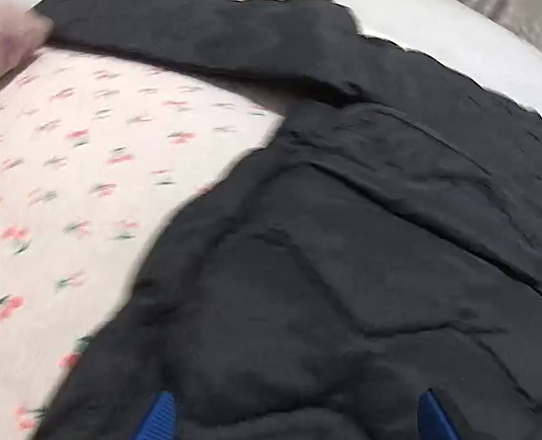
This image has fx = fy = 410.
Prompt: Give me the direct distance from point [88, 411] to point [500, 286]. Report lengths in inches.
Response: 8.3

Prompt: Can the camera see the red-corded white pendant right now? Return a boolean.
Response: false

